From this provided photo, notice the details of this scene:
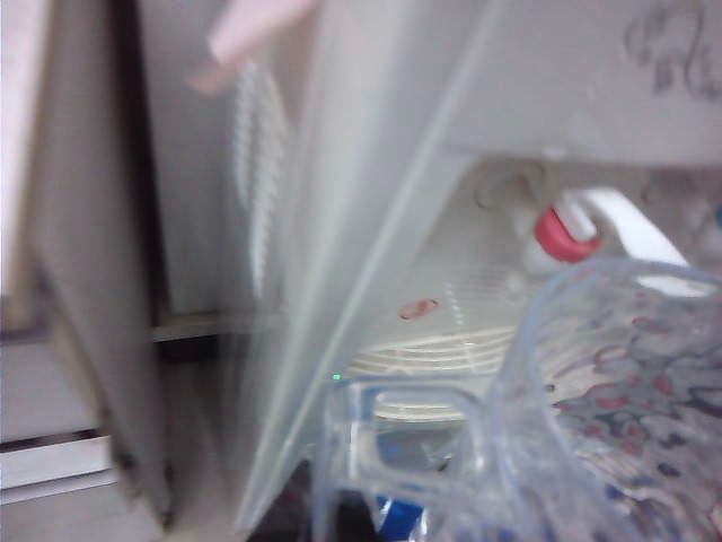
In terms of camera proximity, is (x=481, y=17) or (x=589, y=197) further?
(x=589, y=197)

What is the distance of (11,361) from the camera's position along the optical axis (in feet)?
0.69

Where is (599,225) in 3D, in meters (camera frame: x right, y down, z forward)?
(0.088, -0.018, 0.198)

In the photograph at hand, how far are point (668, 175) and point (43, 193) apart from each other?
0.25m

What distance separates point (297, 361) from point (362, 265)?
0.09 m

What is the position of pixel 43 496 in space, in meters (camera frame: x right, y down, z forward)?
(-0.192, 0.131, 0.300)

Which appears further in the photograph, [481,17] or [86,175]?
[86,175]

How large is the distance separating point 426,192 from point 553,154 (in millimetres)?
41

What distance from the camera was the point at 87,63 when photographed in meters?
0.30

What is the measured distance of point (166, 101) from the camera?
1.383ft

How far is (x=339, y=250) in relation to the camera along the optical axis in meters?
0.18

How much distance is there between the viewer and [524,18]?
0.12m

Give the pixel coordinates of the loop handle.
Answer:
(395, 434)

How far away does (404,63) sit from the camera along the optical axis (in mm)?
124

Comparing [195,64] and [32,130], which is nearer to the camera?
[32,130]

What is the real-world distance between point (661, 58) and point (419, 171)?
71 millimetres

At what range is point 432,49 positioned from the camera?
0.12 meters

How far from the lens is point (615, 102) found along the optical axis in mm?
147
